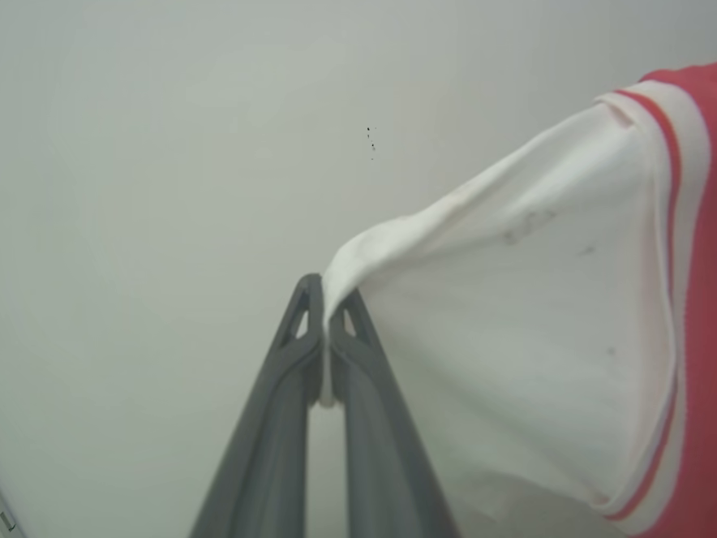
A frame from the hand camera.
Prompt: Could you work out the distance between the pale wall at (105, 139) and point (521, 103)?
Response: 24.9 inches

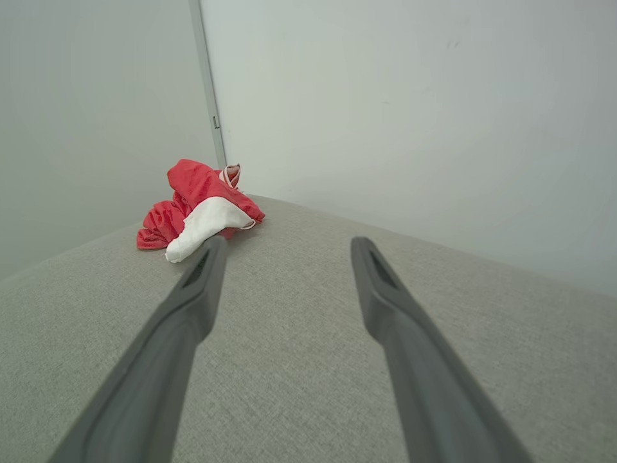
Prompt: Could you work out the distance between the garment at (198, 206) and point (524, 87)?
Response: 19.3 inches

